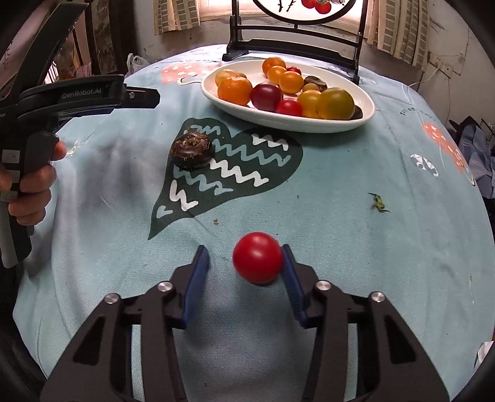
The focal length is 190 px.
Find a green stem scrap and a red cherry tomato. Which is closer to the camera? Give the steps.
Green stem scrap: at (379, 203), depth ≈ 14.1 cm
Red cherry tomato: at (257, 258), depth ≈ 10.0 cm
Comparison: 10.0 < 14.1
Answer: red cherry tomato
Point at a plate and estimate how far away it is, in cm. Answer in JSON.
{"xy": [278, 124], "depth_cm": 17.3}
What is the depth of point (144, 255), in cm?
12.4
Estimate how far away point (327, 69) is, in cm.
39.4
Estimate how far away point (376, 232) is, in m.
0.126
